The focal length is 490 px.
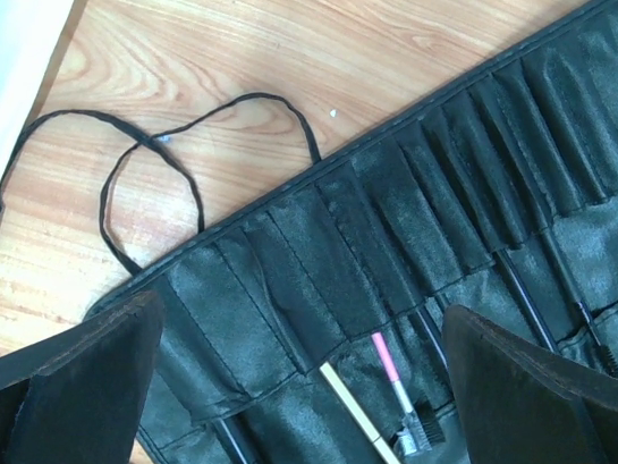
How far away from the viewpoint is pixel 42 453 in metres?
0.080

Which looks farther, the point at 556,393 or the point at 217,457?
the point at 217,457

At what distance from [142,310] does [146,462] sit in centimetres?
18.0

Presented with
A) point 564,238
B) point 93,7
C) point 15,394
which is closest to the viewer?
point 15,394

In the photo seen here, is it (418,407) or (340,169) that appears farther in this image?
(418,407)

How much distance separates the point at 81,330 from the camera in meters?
0.108

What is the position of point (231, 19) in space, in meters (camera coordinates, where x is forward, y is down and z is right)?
(0.233, -0.100, -0.037)

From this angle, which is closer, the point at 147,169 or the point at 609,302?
the point at 147,169

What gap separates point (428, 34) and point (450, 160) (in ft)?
0.204

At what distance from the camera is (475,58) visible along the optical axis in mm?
246

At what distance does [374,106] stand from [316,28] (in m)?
0.046

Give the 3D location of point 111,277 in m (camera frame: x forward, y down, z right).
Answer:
(0.248, 0.023, -0.101)

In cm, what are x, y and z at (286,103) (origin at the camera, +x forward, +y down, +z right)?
(23.7, -6.1, -1.1)

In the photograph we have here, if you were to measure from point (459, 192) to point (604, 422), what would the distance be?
190 millimetres

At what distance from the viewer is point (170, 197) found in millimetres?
244

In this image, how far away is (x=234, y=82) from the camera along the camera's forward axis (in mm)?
238

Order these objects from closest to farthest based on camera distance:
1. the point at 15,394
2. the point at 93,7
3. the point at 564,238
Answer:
the point at 15,394
the point at 93,7
the point at 564,238

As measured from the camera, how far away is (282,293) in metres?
0.252

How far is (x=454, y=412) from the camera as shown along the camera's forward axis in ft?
0.890

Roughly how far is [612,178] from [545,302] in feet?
0.238

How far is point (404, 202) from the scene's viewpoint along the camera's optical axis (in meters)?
0.249

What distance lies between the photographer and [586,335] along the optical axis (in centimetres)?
26.9

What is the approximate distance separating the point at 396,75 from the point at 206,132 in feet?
0.319
